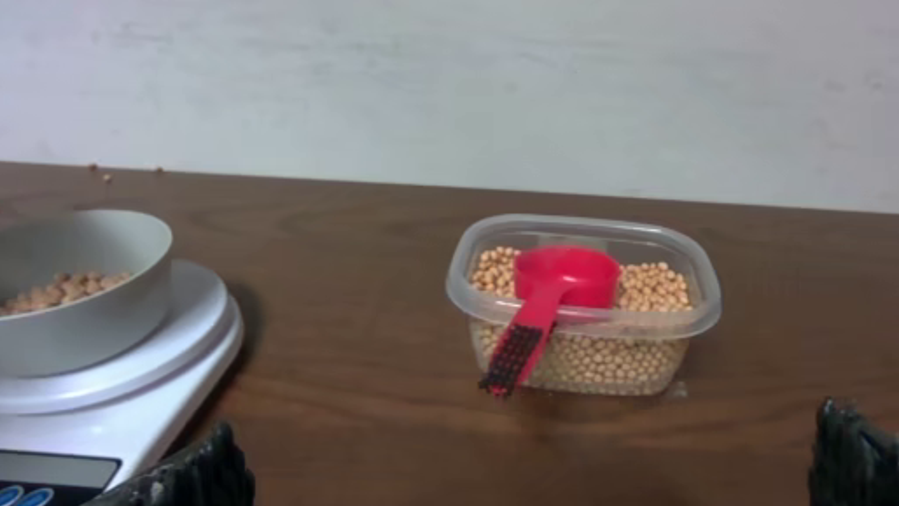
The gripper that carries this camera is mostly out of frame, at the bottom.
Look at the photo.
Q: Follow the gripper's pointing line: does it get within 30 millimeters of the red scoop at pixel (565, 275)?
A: No
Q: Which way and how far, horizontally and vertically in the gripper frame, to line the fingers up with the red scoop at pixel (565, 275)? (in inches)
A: It's 1.1 inches right and 2.8 inches down in the gripper's frame.
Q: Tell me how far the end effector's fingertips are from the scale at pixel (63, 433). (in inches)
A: Around 11.6 inches, I'd say.
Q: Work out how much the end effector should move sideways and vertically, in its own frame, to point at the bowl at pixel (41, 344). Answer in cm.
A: To line the gripper up with the bowl at pixel (41, 344) in its own frame, it should move 22.9 centimeters left and 7.1 centimeters down.
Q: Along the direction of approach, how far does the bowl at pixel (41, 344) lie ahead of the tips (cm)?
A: 15.8 centimeters from the fingertips.
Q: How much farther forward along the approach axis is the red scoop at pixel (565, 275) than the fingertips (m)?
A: 0.240 meters or so.
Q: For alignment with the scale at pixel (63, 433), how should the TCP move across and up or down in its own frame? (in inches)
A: The alignment correction needed for the scale at pixel (63, 433) in the tool frame is 8.9 inches left and 4.6 inches down.
